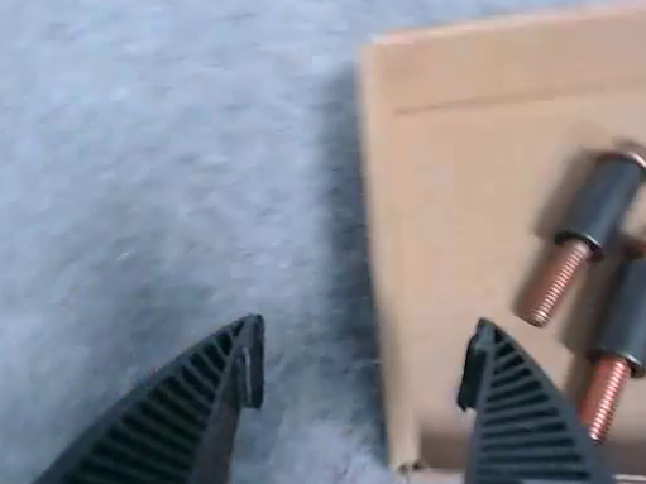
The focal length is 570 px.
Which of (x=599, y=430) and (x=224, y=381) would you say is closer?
(x=224, y=381)

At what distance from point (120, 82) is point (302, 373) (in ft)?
0.610

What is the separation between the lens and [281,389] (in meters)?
0.205

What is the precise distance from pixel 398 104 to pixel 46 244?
16.8 cm

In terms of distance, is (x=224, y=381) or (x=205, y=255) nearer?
(x=224, y=381)

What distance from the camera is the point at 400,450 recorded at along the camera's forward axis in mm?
150

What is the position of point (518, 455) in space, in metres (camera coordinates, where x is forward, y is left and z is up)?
(0.087, -0.029, -0.032)

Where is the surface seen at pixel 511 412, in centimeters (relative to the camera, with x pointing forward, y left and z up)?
(9.5, -3.1, -2.8)

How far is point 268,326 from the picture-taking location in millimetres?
217

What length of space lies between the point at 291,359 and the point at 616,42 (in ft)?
0.560

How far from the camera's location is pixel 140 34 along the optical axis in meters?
0.309

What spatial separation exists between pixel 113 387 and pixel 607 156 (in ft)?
0.660

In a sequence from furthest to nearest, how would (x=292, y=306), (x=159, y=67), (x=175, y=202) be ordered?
(x=159, y=67) > (x=175, y=202) > (x=292, y=306)

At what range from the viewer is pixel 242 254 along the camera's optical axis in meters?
0.234

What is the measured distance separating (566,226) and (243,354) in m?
0.135

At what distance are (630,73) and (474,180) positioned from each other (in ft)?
0.249

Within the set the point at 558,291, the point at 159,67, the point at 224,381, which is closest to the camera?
the point at 224,381

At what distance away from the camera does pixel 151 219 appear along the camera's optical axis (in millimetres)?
250

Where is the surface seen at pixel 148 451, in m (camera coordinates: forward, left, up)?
(0.088, 0.027, -0.032)

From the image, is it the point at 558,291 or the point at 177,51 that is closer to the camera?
the point at 558,291

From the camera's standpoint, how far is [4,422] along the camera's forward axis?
21.6cm

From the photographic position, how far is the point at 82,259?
0.246m

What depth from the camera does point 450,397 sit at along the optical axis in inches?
7.59
